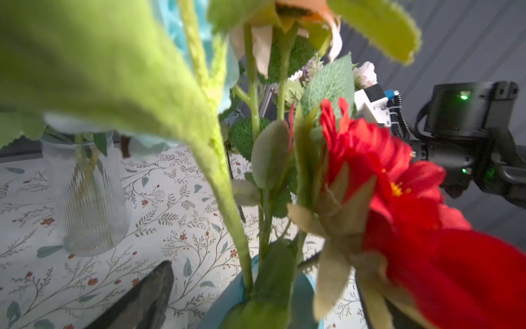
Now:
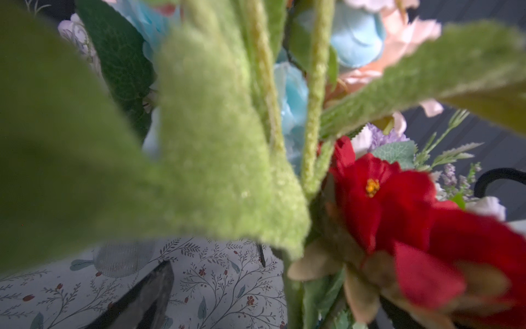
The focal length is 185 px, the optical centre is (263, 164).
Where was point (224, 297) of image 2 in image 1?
[208, 255]
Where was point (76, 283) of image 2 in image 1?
[48, 268]
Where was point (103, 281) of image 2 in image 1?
[78, 261]
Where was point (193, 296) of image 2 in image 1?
[176, 259]
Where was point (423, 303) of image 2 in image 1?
moved
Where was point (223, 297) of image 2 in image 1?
[206, 255]
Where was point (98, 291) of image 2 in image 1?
[74, 271]
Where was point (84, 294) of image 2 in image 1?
[59, 277]
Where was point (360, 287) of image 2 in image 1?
moved
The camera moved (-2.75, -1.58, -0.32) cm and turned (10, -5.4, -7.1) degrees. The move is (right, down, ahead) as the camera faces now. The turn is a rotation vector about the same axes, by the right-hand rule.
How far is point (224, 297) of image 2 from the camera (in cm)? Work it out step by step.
In image 1: (208, 255)
Lens distortion: small, but non-square pixels can throw off triangulation
Estimated depth: about 34.3 cm
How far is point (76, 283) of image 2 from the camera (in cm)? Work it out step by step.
In image 1: (48, 268)
Lens distortion: small, but non-square pixels can throw off triangulation
Estimated depth: about 27.6 cm
